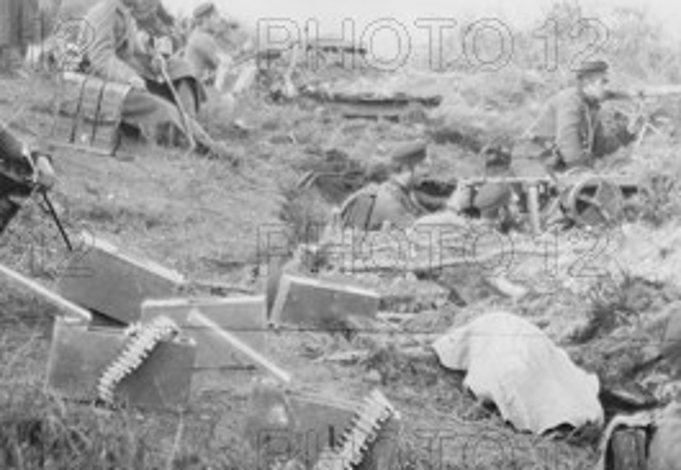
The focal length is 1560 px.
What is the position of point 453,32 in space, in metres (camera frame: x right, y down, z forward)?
(1.46, -2.63, 20.15)

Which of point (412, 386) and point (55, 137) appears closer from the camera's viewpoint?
point (412, 386)

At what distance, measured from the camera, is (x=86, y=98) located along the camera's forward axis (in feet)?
38.0

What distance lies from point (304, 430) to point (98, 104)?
244 inches

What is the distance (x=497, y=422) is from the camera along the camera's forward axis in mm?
7021

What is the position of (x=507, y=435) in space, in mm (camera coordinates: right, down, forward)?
(732, 878, 6871)

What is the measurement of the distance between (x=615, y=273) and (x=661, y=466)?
406 cm

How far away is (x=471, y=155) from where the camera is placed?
15.0 metres

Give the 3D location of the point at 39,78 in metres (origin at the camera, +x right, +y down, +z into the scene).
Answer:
(-2.44, -1.29, 13.03)

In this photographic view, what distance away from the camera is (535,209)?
11.0 m

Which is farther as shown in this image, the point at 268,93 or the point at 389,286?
the point at 268,93

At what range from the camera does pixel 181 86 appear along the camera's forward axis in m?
13.1

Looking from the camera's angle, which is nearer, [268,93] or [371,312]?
[371,312]

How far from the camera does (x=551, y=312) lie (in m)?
8.24

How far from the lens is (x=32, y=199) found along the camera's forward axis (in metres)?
9.63

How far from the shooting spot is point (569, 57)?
1862cm

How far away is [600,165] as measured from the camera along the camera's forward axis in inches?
489

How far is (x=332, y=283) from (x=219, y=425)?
197 centimetres

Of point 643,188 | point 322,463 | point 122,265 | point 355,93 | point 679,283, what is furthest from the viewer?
point 355,93

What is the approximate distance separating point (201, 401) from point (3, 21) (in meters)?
7.20

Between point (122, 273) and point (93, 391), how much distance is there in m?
1.13

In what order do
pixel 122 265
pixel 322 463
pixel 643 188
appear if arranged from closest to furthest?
pixel 322 463 → pixel 122 265 → pixel 643 188

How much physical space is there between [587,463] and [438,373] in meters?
1.13
